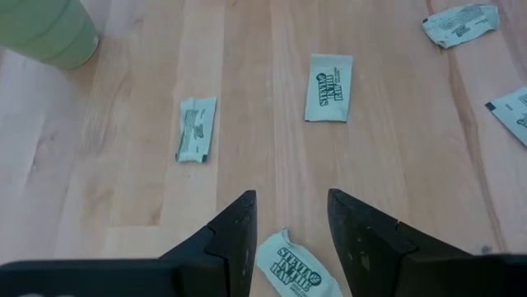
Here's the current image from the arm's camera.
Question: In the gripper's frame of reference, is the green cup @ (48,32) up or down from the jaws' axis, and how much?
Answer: Move the gripper 7.5 centimeters up.

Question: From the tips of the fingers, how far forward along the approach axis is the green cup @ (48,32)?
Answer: About 16.0 centimeters.

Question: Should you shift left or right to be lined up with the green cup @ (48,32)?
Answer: Looks like left.

